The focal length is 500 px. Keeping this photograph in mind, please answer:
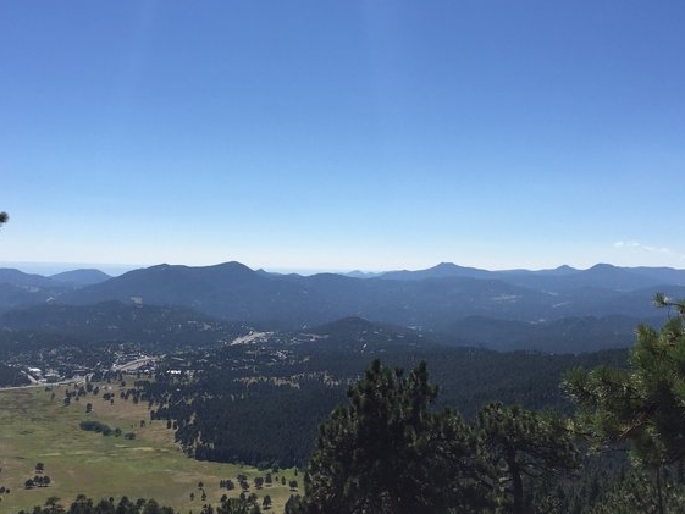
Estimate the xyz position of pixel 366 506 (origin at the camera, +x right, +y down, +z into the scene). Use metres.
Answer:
(0.73, 7.46, 14.29)

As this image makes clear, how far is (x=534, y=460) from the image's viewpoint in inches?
649

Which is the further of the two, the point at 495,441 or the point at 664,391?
the point at 495,441

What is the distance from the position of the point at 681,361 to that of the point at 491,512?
11.4 metres

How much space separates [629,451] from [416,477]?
8342 mm

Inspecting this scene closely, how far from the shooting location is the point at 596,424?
6568mm

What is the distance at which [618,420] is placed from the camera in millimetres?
6513

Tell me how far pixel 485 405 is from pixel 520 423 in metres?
2.42

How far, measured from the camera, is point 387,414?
14187mm

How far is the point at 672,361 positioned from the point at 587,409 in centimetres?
147

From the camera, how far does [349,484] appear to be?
13.3 metres

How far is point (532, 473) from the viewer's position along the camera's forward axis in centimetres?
1627

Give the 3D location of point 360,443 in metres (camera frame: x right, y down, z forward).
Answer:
(0.54, 5.47, 14.09)

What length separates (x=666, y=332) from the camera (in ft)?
23.1

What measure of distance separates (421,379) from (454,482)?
3164mm

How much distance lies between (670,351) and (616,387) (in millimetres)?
813

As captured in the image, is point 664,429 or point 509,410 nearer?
point 664,429

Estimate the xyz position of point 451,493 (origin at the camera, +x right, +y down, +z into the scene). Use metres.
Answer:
(3.21, 7.00, 14.16)

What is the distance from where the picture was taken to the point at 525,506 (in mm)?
16543

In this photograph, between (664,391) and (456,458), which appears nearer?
(664,391)

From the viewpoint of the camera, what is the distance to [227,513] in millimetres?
21797
